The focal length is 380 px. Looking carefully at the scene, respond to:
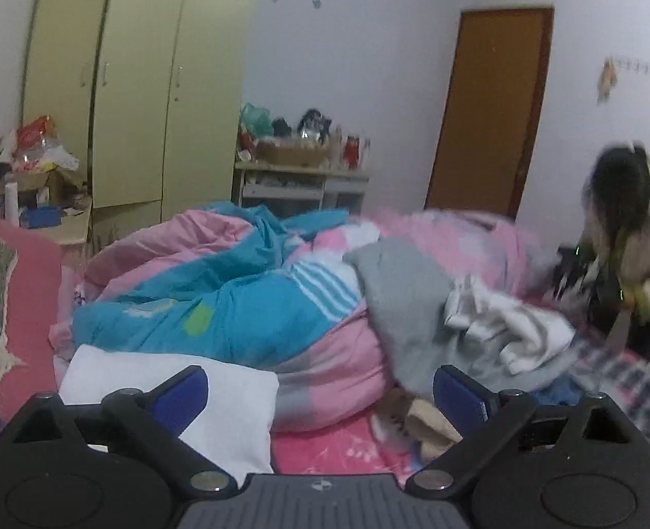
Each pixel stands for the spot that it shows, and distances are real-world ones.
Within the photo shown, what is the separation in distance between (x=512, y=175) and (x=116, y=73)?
2060 millimetres

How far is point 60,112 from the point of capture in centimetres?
122.9

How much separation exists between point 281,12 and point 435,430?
2091 millimetres

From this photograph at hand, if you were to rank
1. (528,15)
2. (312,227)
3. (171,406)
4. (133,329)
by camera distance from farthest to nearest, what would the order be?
1. (528,15)
2. (312,227)
3. (133,329)
4. (171,406)

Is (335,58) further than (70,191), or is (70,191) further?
(335,58)

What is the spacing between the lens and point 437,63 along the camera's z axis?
7.431 feet

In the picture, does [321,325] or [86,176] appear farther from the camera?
[86,176]

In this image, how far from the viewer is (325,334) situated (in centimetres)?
55.5

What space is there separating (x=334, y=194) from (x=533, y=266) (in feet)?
3.62

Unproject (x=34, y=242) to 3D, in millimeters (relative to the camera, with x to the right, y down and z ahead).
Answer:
(-709, -64, 747)

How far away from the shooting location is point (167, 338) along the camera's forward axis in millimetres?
488

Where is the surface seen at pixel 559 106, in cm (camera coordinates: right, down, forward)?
(124.8, -86.3, 167.1)

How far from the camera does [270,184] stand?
1810mm

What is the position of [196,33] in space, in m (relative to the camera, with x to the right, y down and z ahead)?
(-0.536, -0.977, 1.352)

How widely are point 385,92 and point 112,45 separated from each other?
1603mm

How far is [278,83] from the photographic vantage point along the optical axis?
1953mm

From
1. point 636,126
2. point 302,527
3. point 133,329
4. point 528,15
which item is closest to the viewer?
point 302,527

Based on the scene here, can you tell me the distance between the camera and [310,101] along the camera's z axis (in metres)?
2.07

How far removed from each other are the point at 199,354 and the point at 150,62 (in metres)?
1.38

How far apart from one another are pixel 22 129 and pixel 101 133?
1.218 feet

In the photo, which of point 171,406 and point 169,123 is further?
point 169,123

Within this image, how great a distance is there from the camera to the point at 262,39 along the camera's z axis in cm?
180.6

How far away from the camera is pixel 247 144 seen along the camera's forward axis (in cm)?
175.8
